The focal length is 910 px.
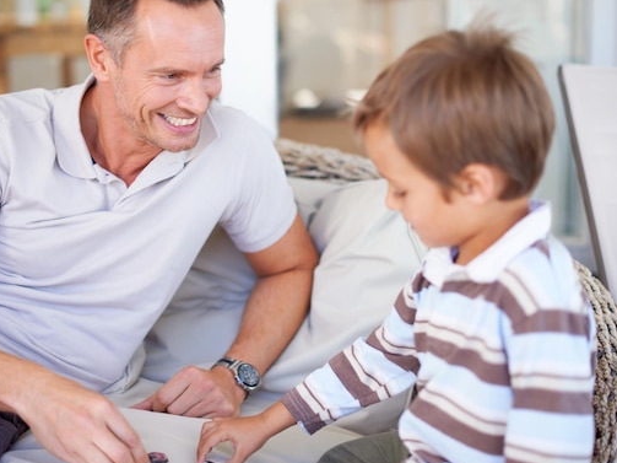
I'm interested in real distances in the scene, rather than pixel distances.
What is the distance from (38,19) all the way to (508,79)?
5169mm

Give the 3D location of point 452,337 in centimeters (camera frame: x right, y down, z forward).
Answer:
(19, 14, 121)

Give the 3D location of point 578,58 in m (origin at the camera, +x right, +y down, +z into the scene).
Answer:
(1.03, -0.66, 3.51)

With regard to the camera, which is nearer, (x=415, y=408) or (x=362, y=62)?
(x=415, y=408)

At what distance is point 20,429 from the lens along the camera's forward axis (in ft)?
5.60

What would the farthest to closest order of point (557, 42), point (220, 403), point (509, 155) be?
1. point (557, 42)
2. point (220, 403)
3. point (509, 155)

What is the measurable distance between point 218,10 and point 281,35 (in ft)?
20.8

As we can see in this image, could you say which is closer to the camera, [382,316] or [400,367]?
[400,367]

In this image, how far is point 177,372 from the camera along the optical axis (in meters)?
1.95

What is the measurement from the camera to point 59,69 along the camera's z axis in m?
5.48

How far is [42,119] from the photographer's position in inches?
72.8

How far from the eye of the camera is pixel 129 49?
5.85ft

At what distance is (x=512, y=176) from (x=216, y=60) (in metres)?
0.80

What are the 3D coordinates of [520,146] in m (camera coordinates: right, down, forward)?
(0.26, -0.10, 1.14)

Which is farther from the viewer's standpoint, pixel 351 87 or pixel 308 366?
pixel 351 87

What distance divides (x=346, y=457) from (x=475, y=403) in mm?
408

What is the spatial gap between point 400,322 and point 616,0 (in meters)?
2.13

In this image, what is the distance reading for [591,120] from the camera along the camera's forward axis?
2.48m

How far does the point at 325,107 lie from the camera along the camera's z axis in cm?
792

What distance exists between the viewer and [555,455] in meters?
1.10

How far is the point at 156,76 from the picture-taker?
1770mm

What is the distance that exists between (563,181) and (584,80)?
1201mm

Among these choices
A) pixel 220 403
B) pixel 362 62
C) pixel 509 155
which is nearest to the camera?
pixel 509 155
